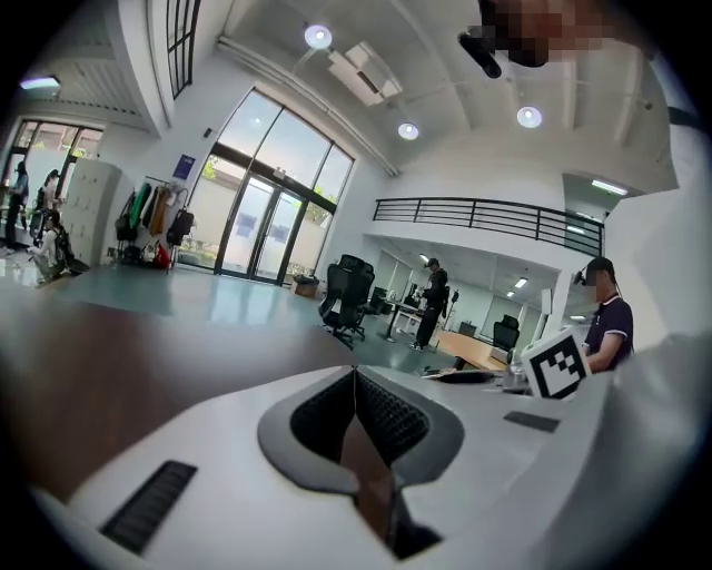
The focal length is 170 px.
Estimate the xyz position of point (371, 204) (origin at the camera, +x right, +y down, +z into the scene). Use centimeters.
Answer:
(57.1, -266.8, 529.6)

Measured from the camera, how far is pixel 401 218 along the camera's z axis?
4.755 metres

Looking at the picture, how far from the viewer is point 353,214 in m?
4.959

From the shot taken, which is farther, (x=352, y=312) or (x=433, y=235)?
(x=433, y=235)

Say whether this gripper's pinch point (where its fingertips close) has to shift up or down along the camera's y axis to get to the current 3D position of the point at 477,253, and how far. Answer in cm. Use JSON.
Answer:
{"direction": "up", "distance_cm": 75.4}

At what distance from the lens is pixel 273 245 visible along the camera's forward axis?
154.57 inches

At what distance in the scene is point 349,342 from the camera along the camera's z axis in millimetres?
2349

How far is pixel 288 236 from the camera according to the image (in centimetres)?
413.5

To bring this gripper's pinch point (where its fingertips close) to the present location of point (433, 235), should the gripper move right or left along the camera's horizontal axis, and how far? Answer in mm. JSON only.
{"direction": "right", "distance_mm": 1970}

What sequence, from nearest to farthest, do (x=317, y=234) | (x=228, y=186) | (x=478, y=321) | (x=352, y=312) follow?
(x=352, y=312), (x=228, y=186), (x=317, y=234), (x=478, y=321)

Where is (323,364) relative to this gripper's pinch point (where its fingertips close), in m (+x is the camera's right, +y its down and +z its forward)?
(-0.085, 0.149, 0.283)

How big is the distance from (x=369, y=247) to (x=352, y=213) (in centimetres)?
141.8

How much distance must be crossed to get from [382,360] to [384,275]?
5.058 meters

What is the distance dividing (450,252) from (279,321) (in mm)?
4348

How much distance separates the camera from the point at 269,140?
9.776 feet

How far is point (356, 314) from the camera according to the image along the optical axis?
202.5 centimetres

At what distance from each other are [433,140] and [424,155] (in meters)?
0.622

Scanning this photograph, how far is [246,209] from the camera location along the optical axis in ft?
10.631

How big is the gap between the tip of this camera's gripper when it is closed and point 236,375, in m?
0.284

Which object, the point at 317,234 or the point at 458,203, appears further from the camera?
the point at 317,234

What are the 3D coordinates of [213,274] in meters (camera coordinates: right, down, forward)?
(-3.092, -0.207, 3.057)

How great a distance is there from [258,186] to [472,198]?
5.048 m

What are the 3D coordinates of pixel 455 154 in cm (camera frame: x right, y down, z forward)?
(291.8, -373.2, 367.6)

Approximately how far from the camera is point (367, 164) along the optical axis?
4.735 metres

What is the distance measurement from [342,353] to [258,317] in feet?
6.770

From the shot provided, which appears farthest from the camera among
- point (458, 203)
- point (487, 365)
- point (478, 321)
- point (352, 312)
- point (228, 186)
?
point (478, 321)
